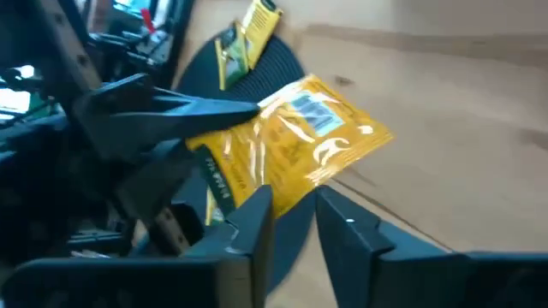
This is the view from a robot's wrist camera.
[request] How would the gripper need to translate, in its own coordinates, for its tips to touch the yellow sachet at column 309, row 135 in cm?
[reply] right by 0.6 cm / up by 2.1 cm / forward by 1.9 cm
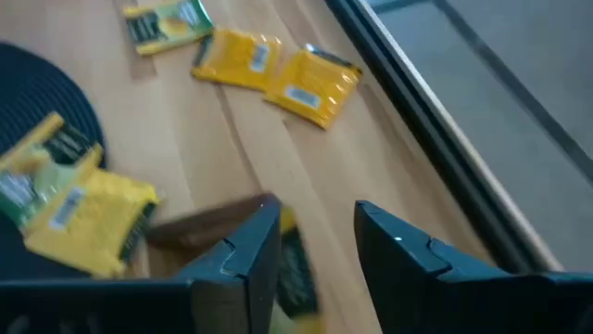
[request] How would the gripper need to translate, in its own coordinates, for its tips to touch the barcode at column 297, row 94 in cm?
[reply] left by 0.8 cm / up by 2.1 cm / forward by 17.0 cm
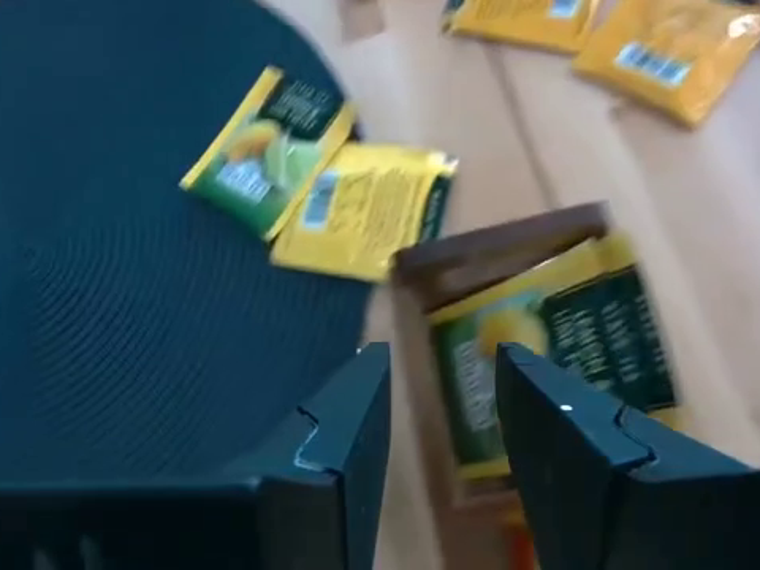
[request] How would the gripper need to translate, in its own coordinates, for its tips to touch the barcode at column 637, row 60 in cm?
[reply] right by 9.8 cm / up by 6.8 cm / forward by 16.2 cm
